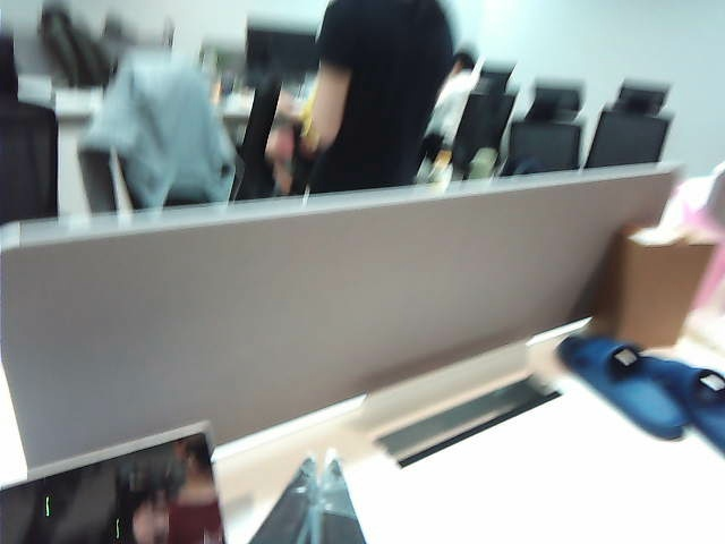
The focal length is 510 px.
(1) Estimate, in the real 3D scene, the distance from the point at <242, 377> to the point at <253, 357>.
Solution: Roughly 1.3 in in a straight line.
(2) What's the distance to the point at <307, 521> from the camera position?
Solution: Roughly 7.6 in from the viewpoint.
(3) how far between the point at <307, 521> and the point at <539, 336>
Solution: Roughly 35.5 in in a straight line.
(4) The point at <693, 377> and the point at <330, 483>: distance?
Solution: Somewhere around 32.6 in.
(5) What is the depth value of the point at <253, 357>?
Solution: About 25.3 in.
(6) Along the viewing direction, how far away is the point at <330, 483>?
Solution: Roughly 7.8 in.
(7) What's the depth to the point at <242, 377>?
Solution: Roughly 25.7 in.
